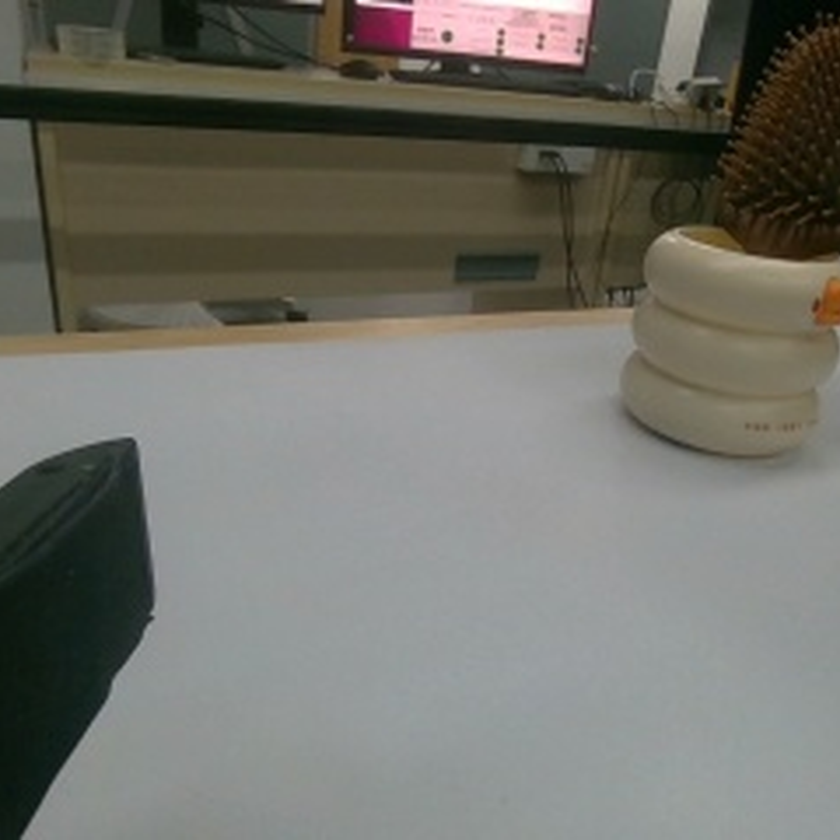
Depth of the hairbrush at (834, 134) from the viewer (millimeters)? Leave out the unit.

366

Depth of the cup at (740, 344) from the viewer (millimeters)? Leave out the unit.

359

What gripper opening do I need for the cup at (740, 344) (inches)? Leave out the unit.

3.8

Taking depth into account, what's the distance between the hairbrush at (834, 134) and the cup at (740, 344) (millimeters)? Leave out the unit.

114

